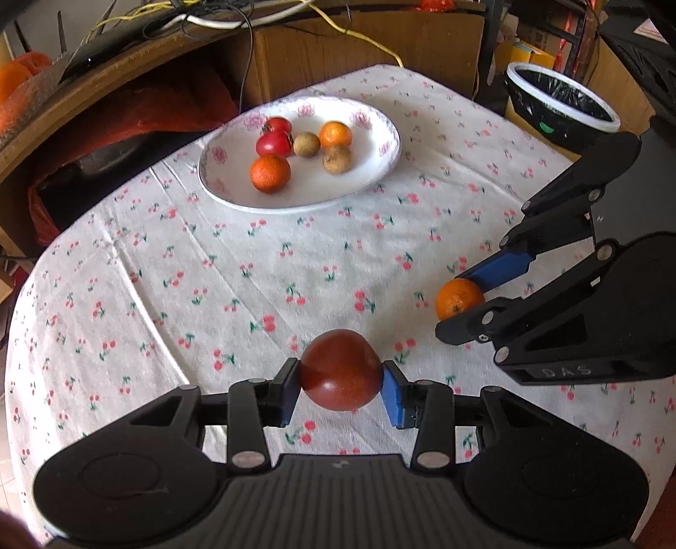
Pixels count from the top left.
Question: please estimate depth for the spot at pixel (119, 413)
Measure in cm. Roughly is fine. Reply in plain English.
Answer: Looks like 17 cm.

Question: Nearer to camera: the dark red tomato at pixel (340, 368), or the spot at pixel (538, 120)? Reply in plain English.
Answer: Pretty sure it's the dark red tomato at pixel (340, 368).

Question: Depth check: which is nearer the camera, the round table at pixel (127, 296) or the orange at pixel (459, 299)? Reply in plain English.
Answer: The orange, by the look of it.

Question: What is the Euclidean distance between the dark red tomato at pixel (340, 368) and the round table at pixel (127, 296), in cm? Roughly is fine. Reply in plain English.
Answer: Roughly 19 cm.

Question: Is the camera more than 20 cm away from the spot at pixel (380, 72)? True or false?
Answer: True

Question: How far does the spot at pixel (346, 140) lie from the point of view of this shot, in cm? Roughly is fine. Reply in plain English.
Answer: Depth: 27 cm.

